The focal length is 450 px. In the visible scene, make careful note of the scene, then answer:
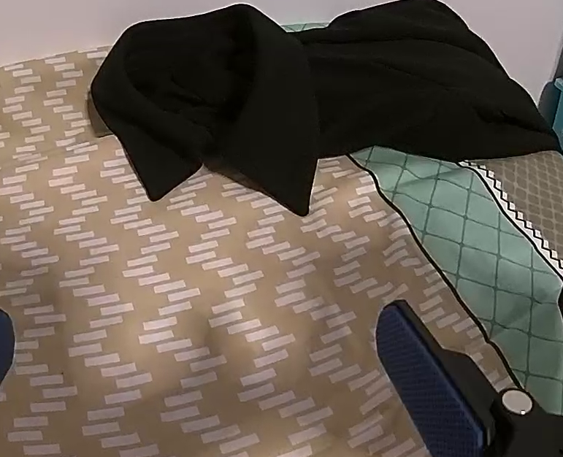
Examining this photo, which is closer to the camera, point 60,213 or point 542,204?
point 60,213

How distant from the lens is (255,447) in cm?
18.1

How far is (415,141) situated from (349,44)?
0.103m

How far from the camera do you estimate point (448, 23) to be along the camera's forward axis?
40.9 centimetres

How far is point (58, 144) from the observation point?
1.010 feet

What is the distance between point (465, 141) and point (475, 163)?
2.0 centimetres

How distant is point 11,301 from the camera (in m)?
0.205

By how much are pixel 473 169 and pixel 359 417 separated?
23.2 cm

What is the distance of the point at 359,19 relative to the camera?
15.12 inches

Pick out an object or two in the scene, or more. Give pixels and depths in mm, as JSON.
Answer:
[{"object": "bedspread", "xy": [163, 337], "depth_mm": 212}]

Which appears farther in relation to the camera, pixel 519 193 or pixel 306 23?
pixel 306 23

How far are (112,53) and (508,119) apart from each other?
346mm

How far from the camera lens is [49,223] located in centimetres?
24.5

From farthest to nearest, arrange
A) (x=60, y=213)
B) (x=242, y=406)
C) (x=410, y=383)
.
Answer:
(x=60, y=213) → (x=242, y=406) → (x=410, y=383)

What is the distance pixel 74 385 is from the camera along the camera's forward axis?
184 millimetres

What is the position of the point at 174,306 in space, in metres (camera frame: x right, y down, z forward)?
(-0.054, 0.041, 0.226)

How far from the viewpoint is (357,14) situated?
1.282 ft

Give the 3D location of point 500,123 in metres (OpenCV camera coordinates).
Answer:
(0.202, -0.088, 0.367)
